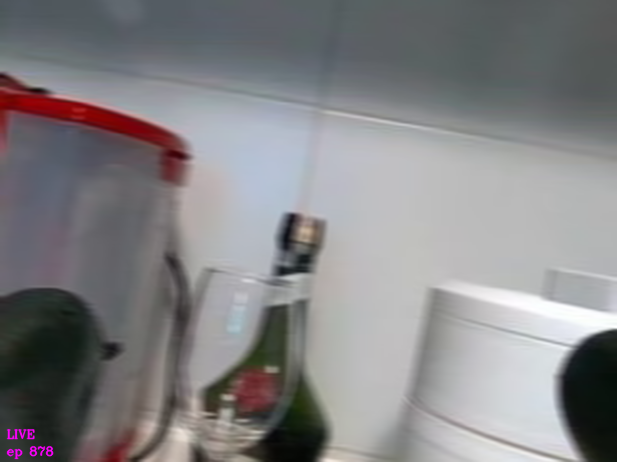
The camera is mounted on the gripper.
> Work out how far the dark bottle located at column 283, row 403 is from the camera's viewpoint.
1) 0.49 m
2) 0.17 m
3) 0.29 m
1) 0.49 m
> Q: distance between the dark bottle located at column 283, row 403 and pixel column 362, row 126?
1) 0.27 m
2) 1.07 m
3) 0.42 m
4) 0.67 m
1) 0.27 m
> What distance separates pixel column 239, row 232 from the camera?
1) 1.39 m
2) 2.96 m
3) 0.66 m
3) 0.66 m
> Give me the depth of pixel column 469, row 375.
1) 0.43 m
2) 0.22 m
1) 0.43 m
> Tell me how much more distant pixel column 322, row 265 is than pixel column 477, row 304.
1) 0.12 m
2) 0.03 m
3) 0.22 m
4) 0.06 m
3) 0.22 m
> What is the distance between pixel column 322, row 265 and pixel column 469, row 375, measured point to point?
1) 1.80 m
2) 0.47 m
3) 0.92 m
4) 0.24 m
4) 0.24 m
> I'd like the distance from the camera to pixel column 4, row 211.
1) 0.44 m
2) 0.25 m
1) 0.44 m
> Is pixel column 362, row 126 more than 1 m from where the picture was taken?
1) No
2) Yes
1) No
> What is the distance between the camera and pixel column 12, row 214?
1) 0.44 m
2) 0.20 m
1) 0.44 m
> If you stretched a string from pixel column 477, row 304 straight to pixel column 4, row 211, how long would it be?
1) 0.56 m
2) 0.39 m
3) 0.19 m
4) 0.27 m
4) 0.27 m
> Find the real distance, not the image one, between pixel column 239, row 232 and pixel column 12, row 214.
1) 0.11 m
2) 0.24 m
2) 0.24 m
